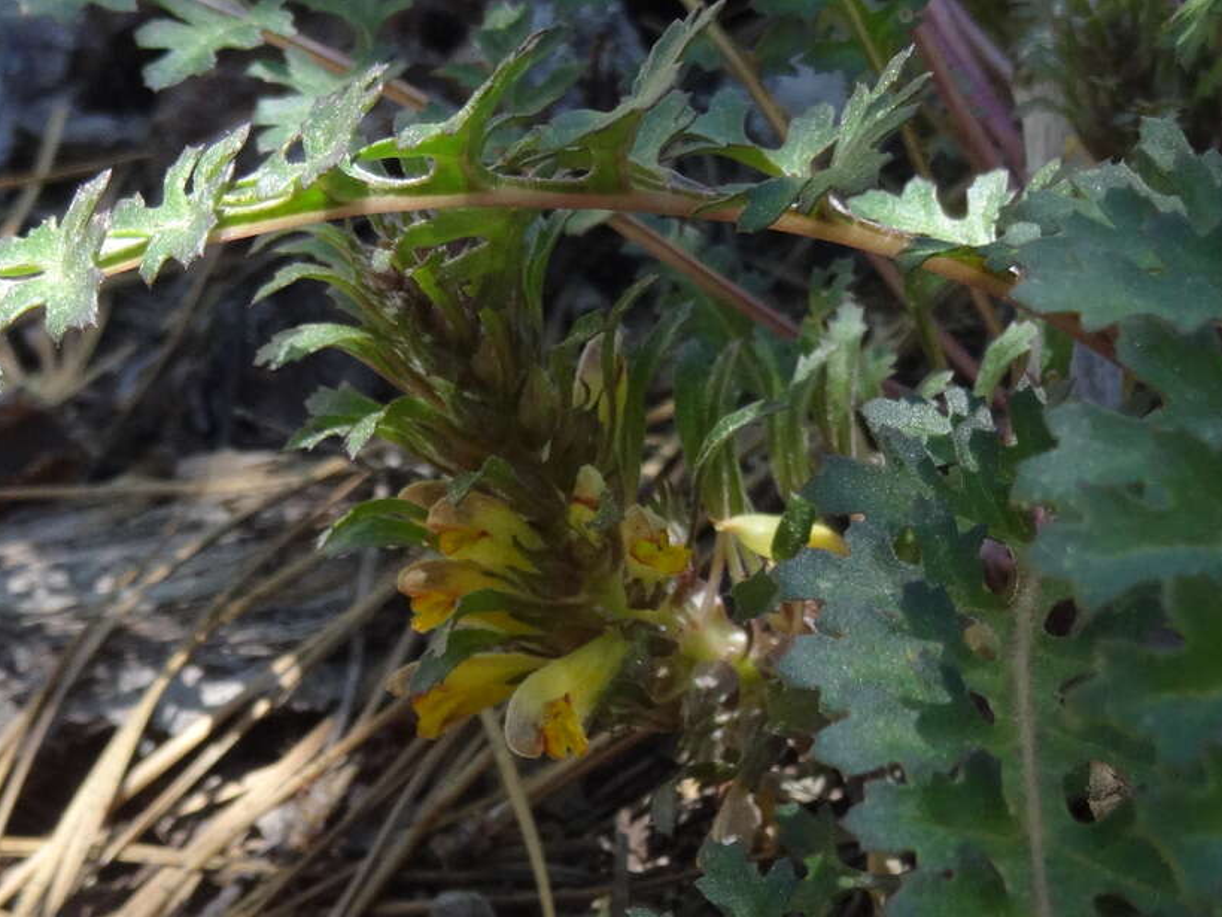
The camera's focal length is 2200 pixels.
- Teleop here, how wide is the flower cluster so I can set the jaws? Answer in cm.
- ~4.0 cm.
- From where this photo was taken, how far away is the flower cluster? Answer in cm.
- ~25.0 cm.
